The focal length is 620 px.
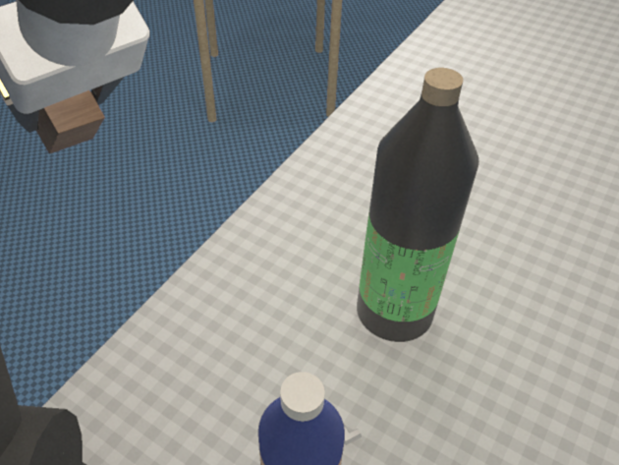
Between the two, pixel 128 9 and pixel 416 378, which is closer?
pixel 128 9

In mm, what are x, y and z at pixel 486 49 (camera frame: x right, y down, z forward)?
(308, -318, 1097)

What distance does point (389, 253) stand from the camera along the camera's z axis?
0.59 meters

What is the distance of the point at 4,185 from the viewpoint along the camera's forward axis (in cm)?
175.4

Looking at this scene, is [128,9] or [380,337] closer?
[128,9]

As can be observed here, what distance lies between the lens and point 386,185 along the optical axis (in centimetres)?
54.3

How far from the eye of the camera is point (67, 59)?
0.39 metres

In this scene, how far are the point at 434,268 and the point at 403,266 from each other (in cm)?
3.2

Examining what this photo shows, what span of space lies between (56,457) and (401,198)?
33.6cm

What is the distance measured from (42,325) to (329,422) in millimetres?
1183

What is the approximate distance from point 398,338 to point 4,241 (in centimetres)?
129.7

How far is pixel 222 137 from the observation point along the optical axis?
191.8 cm

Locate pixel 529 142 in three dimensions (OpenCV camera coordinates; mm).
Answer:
(322, -133, 929)

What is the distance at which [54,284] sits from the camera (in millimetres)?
1521

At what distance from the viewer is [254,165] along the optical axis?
6.011 feet

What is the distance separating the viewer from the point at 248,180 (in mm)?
1789
